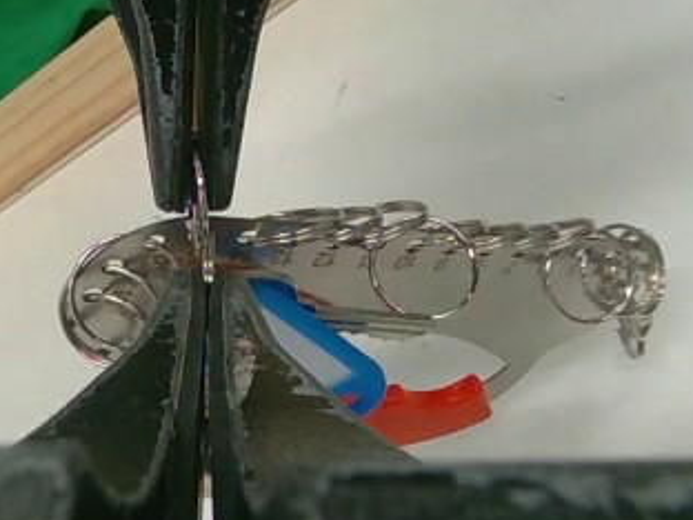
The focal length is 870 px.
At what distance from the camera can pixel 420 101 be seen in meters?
0.375

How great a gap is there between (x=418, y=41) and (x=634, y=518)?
376mm

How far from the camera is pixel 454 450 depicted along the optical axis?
29.2 centimetres

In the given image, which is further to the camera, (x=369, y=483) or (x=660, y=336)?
(x=660, y=336)

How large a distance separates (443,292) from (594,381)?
11.6cm

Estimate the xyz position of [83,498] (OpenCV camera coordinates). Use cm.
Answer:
(-1.1, 1.0, 3.5)

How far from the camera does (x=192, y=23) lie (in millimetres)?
129

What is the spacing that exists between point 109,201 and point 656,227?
280 mm

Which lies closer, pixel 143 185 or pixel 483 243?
pixel 483 243

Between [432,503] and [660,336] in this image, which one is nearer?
[432,503]

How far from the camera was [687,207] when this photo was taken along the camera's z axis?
0.292m

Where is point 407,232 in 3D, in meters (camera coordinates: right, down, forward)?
(0.011, -0.006, 0.172)

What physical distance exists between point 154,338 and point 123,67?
38.4 centimetres

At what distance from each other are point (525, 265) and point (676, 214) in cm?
12.5

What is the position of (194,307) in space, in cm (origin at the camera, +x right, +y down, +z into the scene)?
(-2.2, 0.7, 12.2)

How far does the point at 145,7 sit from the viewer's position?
0.124 m

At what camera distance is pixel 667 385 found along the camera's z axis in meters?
0.269

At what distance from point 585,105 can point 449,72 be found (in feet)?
0.216

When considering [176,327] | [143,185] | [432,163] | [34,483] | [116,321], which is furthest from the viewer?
[143,185]

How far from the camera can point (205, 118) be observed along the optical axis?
0.141m

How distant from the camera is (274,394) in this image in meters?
0.092

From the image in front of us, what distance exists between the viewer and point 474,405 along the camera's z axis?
23.8 cm

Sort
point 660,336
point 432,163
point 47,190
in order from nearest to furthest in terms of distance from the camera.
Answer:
1. point 660,336
2. point 432,163
3. point 47,190
